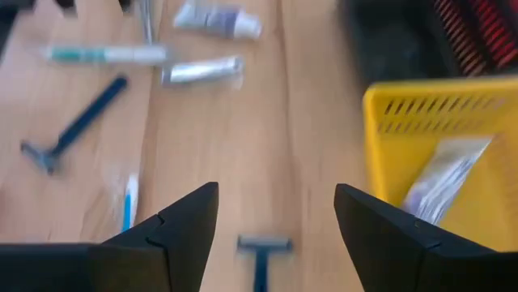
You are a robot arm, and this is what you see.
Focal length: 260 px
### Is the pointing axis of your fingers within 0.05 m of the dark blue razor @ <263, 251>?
no

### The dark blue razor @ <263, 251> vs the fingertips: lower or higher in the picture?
lower

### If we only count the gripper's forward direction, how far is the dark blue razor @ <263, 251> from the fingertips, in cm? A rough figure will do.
roughly 6 cm

